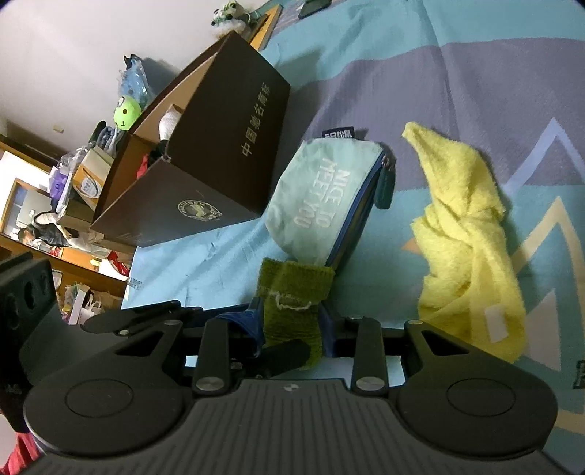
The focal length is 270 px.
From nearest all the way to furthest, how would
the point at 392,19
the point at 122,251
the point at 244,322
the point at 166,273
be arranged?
the point at 244,322, the point at 392,19, the point at 166,273, the point at 122,251

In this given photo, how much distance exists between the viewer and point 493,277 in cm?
9.2

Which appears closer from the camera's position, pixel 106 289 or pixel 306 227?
pixel 306 227

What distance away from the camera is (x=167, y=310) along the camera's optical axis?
0.181 m

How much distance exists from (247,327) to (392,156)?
6.12 inches

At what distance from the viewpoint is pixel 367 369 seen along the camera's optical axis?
6.7cm

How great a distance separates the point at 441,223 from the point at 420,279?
0.140 ft

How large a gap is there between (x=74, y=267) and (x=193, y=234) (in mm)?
2425

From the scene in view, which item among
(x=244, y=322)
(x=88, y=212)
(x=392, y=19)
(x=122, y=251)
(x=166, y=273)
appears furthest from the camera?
(x=122, y=251)

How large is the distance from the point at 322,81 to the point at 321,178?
14.7 cm

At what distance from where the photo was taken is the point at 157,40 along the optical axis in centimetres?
60.5

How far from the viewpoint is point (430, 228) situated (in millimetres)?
121

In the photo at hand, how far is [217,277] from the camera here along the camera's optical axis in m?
0.262

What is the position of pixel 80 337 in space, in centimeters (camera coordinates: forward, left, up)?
(12.7, 13.7, -6.4)

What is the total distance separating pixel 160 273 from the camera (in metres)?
0.349

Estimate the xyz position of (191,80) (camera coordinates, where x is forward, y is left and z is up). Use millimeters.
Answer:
(325, 146, 229)

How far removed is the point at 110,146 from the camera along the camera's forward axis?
0.834 meters

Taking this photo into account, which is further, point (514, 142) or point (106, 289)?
point (106, 289)

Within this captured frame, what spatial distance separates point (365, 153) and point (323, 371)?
155 millimetres

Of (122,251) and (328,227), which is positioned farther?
(122,251)

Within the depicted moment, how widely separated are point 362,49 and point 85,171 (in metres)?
0.941

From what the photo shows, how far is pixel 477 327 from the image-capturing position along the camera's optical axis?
0.312ft

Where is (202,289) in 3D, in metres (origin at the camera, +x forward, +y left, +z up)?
(0.271, 0.095, -0.053)
